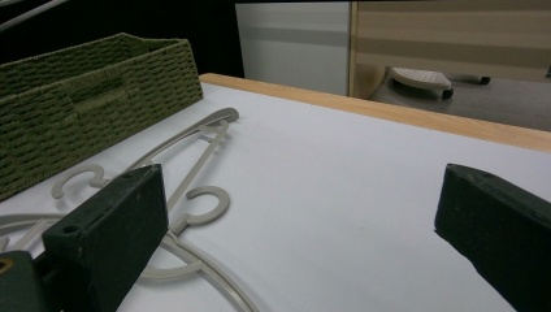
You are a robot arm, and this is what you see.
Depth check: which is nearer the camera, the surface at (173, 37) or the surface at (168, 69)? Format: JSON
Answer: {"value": "surface at (168, 69)"}
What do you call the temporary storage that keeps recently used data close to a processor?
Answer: cache memory
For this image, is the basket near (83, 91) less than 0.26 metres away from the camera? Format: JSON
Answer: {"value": false}
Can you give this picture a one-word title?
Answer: Hangers
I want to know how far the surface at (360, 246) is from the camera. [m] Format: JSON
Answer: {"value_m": 0.266}
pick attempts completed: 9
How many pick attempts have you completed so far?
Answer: 9 attempts
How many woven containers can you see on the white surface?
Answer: just one
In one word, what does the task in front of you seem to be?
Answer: tidying
